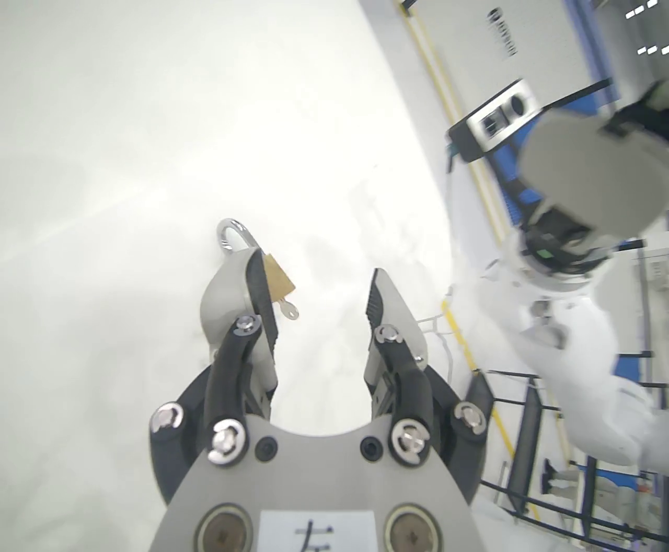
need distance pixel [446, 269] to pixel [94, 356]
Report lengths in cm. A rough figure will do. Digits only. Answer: 53
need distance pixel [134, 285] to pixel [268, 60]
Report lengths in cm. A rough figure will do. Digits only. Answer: 26
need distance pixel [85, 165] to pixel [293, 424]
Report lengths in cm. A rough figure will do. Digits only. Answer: 27
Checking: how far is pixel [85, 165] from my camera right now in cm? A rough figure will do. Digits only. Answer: 15
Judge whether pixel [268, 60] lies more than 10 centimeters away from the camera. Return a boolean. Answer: True
